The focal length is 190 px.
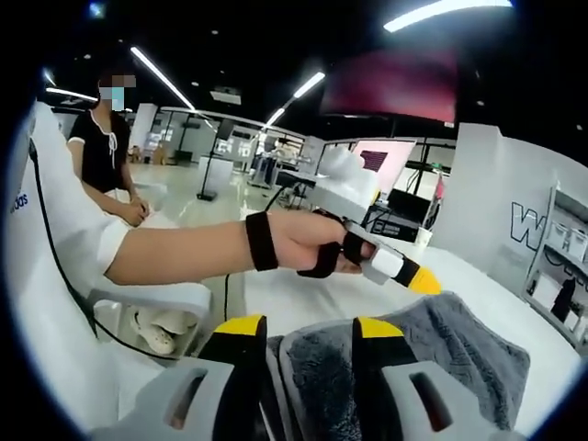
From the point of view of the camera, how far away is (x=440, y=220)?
2295 mm

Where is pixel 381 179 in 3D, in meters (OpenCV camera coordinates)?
(0.258, -0.167, 0.603)

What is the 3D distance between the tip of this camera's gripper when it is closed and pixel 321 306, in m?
0.09

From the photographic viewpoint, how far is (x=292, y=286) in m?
0.23

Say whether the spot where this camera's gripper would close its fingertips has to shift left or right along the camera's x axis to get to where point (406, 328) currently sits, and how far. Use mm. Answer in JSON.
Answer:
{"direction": "right", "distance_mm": 105}

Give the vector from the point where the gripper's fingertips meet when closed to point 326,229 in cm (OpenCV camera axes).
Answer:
(1.1, -5.5, 6.8)

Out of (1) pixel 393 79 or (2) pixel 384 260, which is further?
(1) pixel 393 79

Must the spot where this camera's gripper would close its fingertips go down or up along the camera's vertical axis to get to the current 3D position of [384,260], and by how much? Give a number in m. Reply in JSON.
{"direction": "up", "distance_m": 0.024}

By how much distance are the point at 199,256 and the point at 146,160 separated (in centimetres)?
716.8

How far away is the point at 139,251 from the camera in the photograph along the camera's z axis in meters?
0.16

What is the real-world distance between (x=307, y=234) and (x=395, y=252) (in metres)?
0.09

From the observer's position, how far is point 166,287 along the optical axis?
0.27 metres

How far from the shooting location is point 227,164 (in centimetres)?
327.0

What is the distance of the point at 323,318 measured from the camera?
18.8 cm

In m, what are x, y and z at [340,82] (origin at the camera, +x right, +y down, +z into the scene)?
(0.161, -0.669, 0.686)

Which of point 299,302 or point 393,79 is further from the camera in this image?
point 393,79

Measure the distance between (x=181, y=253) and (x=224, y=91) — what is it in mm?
5427

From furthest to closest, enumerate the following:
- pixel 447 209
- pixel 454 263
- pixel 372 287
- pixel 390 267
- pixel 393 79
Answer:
pixel 447 209 → pixel 454 263 → pixel 393 79 → pixel 372 287 → pixel 390 267

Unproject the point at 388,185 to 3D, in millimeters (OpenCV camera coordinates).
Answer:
(267, -141, 572)

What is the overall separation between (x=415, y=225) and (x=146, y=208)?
2958mm

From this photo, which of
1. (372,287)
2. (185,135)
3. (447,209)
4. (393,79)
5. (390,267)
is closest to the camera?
(390,267)

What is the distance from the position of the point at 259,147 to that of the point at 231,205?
292.8 centimetres

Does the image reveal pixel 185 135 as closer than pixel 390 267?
No

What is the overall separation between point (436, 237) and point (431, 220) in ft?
0.84

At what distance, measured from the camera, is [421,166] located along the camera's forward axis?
338.8cm

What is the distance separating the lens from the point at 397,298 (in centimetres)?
26.9

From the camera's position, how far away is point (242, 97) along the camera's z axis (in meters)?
4.13
